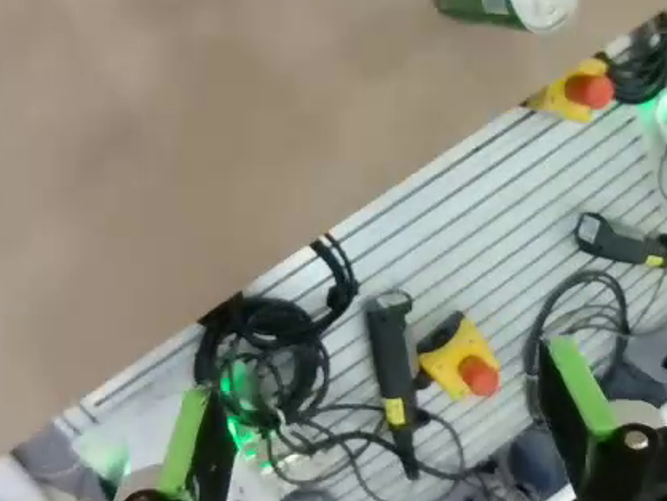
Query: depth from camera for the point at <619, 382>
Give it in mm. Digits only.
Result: 824
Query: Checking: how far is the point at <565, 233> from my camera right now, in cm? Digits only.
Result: 72.6
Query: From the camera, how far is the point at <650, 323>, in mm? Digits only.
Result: 828
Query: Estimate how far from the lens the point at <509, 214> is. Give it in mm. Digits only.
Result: 692
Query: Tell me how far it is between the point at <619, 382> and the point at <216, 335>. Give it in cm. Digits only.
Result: 62.6
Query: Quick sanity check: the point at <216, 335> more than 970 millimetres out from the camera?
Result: No
